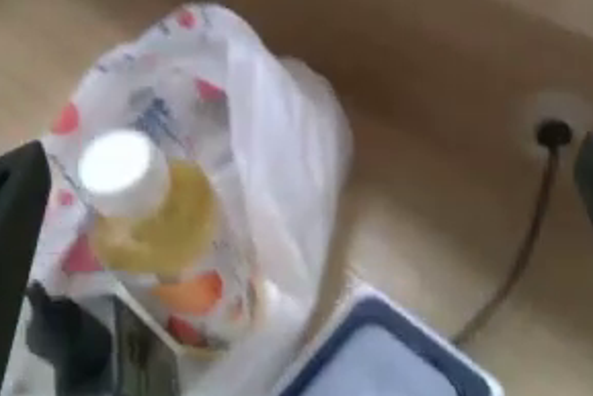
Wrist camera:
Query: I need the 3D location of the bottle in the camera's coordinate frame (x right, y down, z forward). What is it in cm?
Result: (-4.7, 2.1, 31.8)
